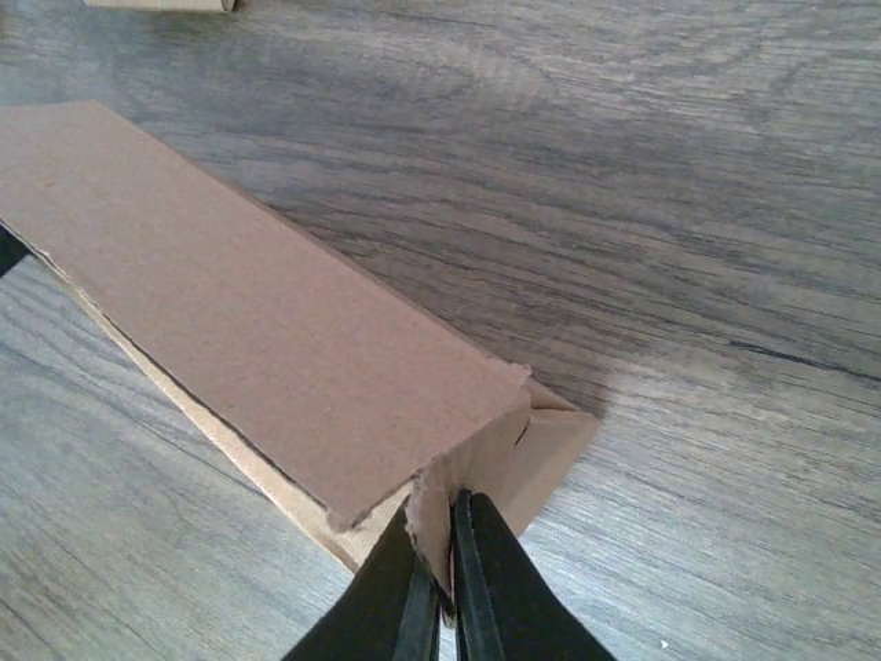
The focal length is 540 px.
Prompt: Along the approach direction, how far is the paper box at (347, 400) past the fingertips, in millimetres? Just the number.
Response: 8

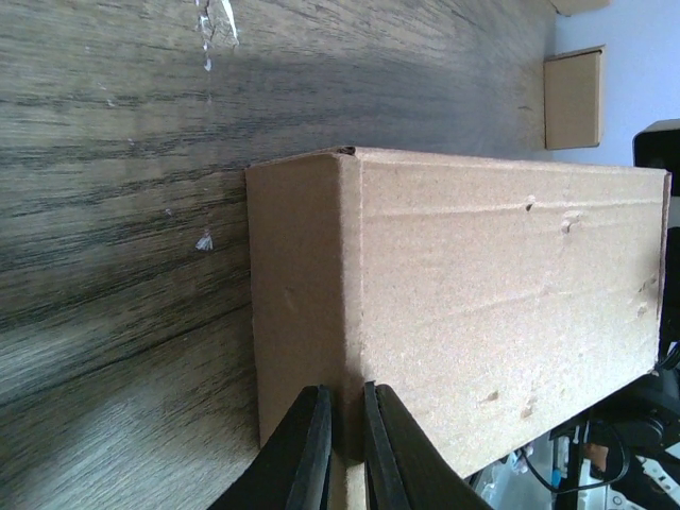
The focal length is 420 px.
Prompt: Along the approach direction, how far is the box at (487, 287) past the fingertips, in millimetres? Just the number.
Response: 33

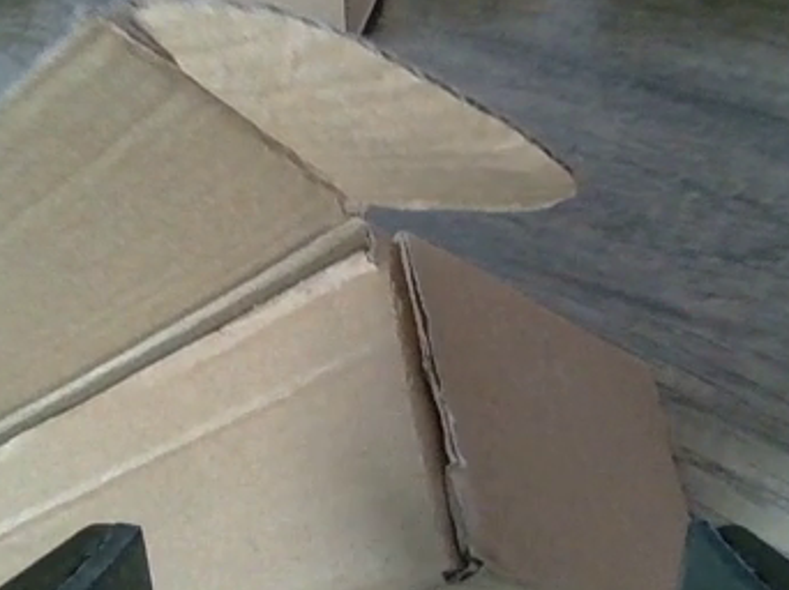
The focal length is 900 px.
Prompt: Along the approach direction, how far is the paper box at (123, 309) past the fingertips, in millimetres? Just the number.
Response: 50

